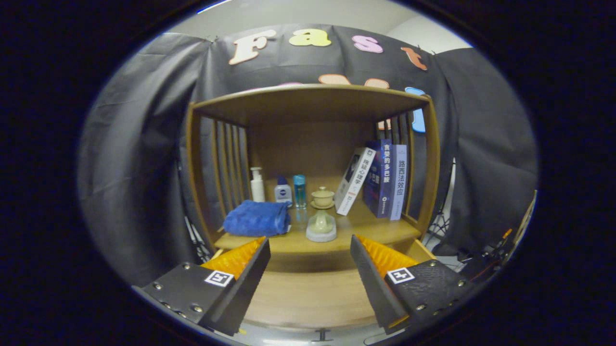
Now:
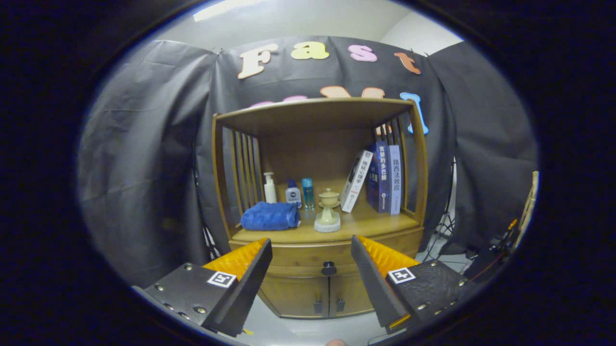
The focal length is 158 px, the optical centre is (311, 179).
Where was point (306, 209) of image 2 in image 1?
[297, 209]
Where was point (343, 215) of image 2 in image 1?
[338, 219]
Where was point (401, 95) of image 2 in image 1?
[406, 89]
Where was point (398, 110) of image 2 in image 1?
[407, 106]
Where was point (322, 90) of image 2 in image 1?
[321, 78]
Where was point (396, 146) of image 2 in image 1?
[403, 146]
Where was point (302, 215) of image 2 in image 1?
[293, 216]
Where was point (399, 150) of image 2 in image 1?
[406, 150]
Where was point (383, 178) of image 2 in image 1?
[385, 180]
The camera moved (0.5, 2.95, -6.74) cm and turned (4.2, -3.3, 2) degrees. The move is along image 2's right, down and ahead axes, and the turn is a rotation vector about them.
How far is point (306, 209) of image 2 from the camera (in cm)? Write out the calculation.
In image 1: (297, 209)
Lens distortion: small
With the camera's turn undone = (297, 209) rotated by (-4.2, 3.3, -2) degrees = (307, 221)
Disparity in y = 221 - 209 = 12 px
Pixels from centre = 221 - 179 = 42 px
Depth = (focal length * move down - pixels from centre * move ahead) / disparity = (158 * 2.95 - 42 * (-6.74)) / 12 = (466.1 - (-283.08)) / 12 = 749.18 / 12 = 62.4 cm
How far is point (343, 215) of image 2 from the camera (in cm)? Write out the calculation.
In image 1: (338, 219)
Lens distortion: too large to triangulate
Estimated depth ~ 51.6 cm
